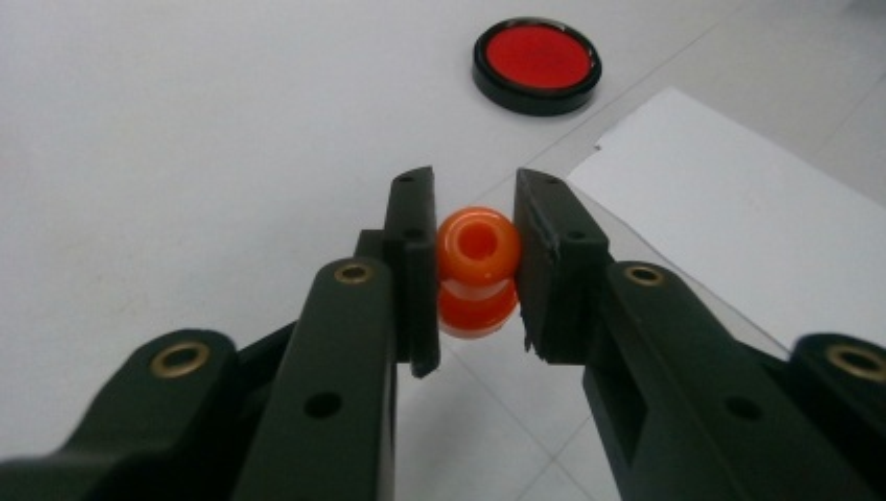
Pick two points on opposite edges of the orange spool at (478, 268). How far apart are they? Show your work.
Physical size ≈ 3.1 cm
Edges: (478, 207), (478, 337)
Size in pixels = 337 - 207 = 130 px
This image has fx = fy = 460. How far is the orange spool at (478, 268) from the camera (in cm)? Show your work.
Distance = focal length * physical size / size in pixels = 460 * 3.1 / 130 = 11.0 cm
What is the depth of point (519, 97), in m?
0.225
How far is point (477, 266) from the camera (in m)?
0.102
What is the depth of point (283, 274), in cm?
17.7
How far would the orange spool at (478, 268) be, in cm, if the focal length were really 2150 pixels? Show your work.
Distance = focal length * physical size / size in pixels = 2150 * 3.1 / 130 = 51.3 cm
